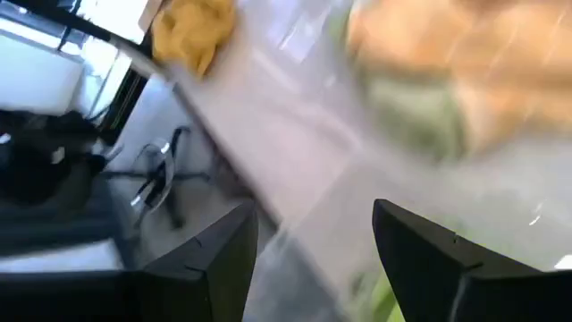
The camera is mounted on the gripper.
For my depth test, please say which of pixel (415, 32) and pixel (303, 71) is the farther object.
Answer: pixel (303, 71)
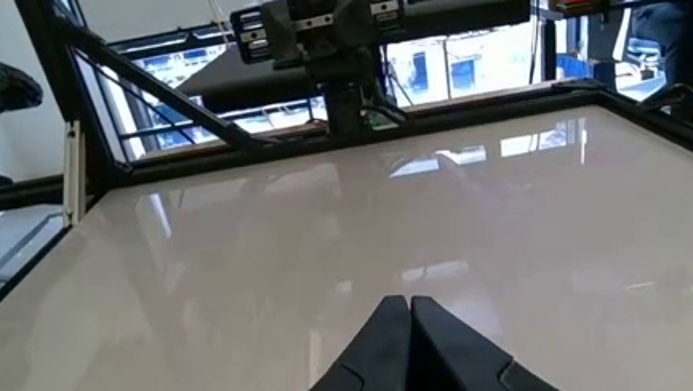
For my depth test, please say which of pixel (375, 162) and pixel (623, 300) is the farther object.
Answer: pixel (375, 162)
